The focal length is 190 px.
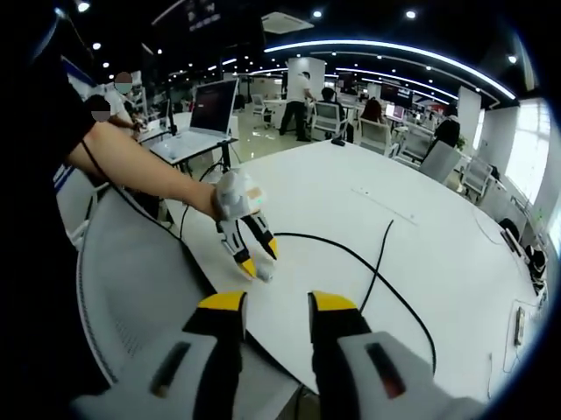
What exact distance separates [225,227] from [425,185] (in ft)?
3.246

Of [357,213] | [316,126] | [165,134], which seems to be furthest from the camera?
[316,126]

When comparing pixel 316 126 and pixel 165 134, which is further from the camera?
pixel 316 126

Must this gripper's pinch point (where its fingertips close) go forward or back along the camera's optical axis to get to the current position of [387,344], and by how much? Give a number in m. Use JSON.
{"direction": "back", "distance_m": 0.077}

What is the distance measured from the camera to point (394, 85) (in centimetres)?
211.2

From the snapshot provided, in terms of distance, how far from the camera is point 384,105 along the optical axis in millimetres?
2512

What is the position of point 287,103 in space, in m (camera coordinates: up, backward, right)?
(2.355, -3.511, 0.143)

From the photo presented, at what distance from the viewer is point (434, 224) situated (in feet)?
1.643

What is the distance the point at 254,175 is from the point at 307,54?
601.5 centimetres

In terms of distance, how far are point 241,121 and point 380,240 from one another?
561.4 cm

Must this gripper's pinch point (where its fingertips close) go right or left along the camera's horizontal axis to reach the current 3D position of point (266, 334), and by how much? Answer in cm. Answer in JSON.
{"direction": "left", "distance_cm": 2.9}

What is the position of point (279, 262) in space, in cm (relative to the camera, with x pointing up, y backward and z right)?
(-11.2, -39.7, -0.3)

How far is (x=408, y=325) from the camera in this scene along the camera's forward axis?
0.836 feet

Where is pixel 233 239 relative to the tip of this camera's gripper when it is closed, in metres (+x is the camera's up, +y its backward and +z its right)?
(0.014, -0.186, -0.085)

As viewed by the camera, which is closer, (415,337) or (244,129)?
(415,337)

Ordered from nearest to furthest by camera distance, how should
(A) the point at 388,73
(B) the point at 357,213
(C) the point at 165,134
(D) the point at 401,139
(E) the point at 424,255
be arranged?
(E) the point at 424,255
(B) the point at 357,213
(C) the point at 165,134
(D) the point at 401,139
(A) the point at 388,73

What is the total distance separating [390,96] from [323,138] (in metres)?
1.644

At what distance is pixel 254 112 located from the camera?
442.8 centimetres

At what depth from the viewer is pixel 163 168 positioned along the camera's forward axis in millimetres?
253

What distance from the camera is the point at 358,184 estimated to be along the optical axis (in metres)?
0.697

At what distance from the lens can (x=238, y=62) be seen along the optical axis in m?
4.433

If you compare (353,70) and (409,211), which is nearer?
(409,211)

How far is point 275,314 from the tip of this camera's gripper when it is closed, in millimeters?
216

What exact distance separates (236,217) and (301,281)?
19.3 cm

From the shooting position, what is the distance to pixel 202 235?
45.3 cm

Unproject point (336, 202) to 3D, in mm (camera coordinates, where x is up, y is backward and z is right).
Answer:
(31, -586, 182)

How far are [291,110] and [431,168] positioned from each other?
10.759ft
